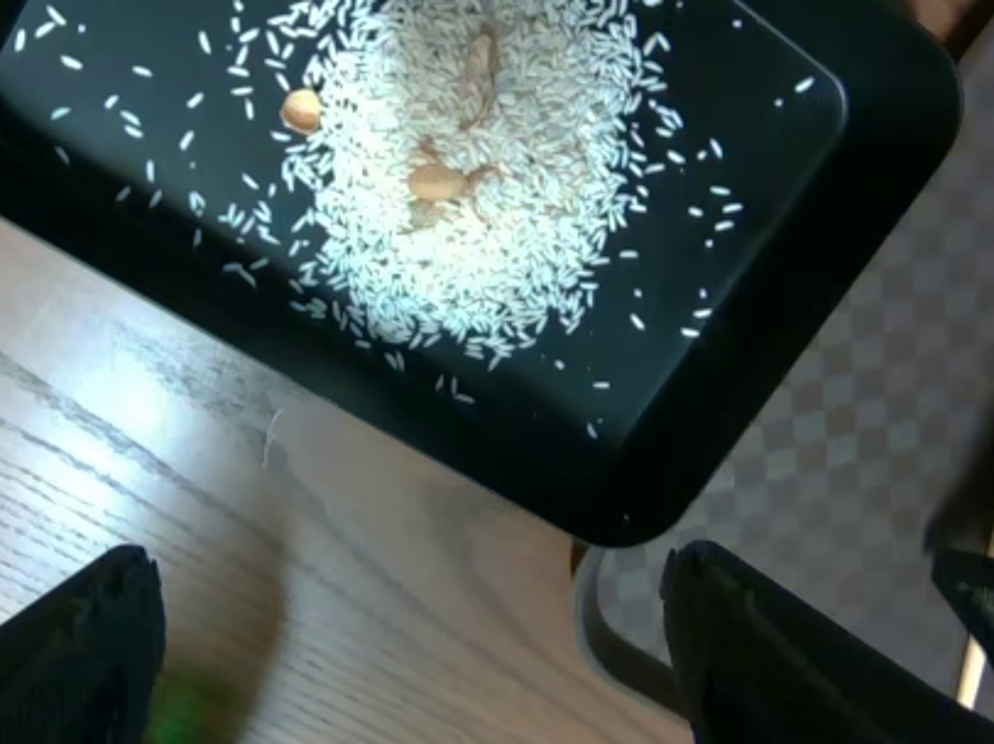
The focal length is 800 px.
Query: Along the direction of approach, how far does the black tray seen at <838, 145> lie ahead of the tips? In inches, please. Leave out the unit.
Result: 8.0
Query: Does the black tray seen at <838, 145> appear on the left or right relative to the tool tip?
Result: right
